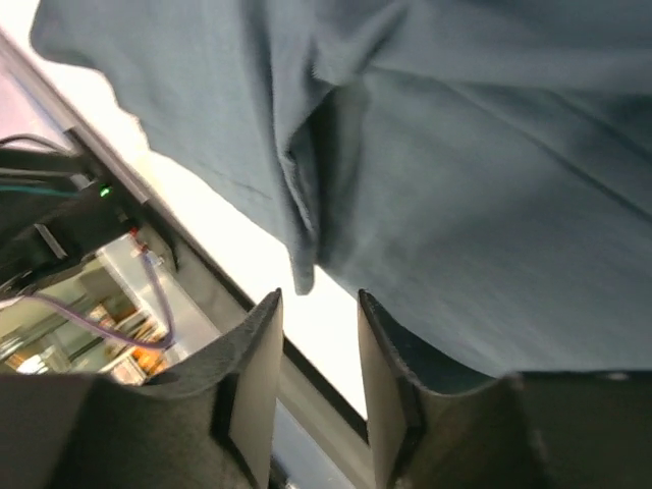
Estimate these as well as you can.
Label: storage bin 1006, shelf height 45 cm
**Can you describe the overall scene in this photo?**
A dark blue-grey cloth lies partly folded on a white surface, seen from above a gripper with two dark fingers. Along the left side, beyond the edge of the surface, there is dark equipment with cables and a small green light.

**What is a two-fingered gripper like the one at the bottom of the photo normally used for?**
It is used for grasping, holding and moving objects.

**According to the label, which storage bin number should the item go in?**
Bin 1006

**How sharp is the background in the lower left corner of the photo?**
It is blurry, with little fine detail visible.

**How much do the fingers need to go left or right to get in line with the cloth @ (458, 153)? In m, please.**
Right by 0.039m

